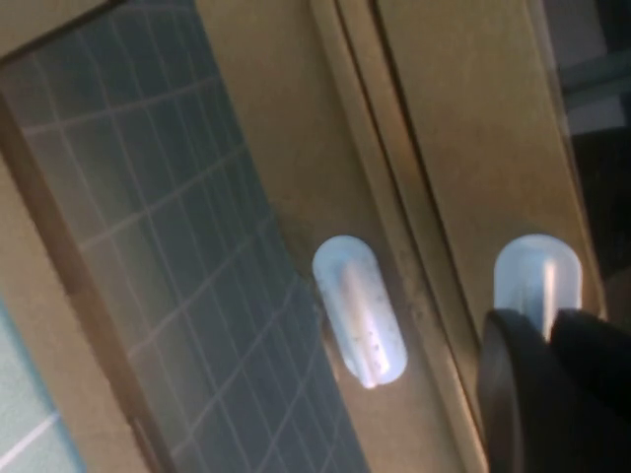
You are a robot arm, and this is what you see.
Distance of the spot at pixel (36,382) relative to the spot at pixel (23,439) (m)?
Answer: 0.019 meters
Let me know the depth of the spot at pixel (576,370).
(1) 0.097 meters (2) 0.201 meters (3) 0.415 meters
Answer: (1)
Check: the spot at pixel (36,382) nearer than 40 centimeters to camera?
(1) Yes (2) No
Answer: (1)
